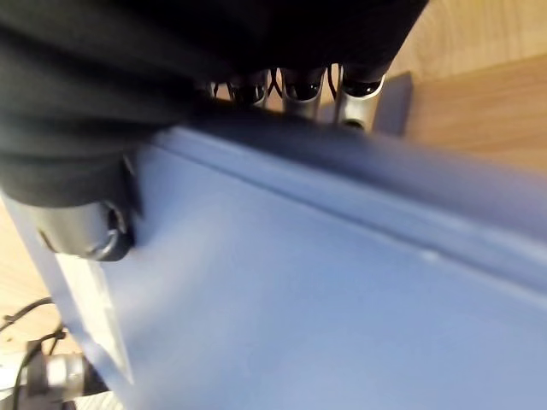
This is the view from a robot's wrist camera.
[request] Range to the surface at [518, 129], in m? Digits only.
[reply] 0.319
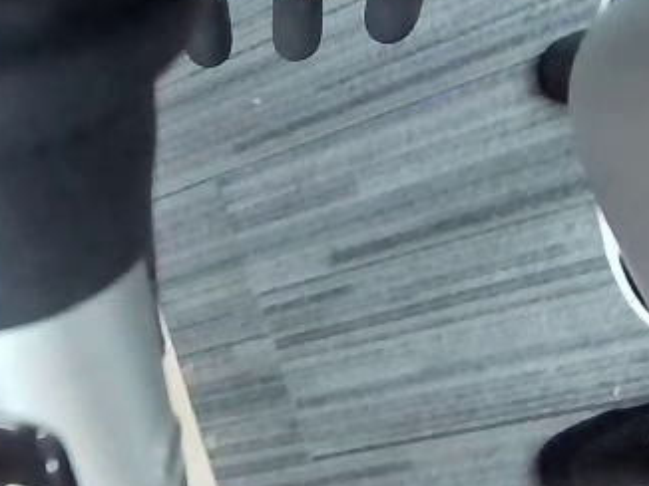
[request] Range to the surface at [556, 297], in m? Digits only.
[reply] 0.592
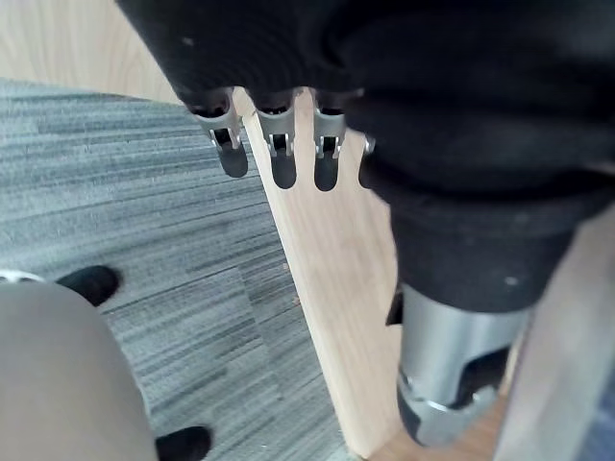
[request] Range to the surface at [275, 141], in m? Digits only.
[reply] 0.156
